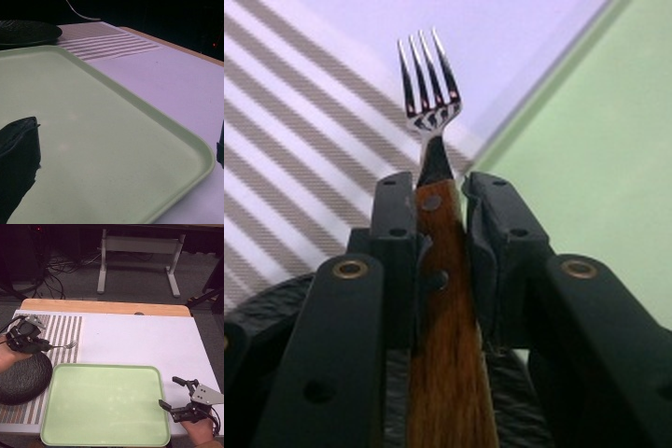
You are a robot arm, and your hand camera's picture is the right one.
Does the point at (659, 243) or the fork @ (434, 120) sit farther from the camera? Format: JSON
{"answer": "point at (659, 243)"}
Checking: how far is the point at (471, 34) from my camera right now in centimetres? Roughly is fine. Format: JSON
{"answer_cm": 28}
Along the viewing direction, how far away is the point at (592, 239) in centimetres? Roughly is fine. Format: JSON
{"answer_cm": 24}
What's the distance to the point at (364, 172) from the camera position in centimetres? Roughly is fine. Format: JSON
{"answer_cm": 25}
